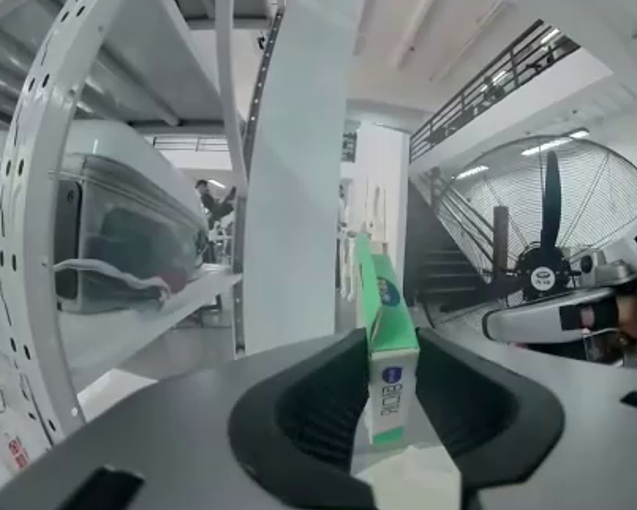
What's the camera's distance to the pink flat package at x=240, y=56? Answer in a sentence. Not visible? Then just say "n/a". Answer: n/a
Find any package. Give the pixel, then the depth in millimetres. Not visible? Then just say "n/a". Answer: x=386, y=341, 100 millimetres
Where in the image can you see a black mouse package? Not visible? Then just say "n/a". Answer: n/a
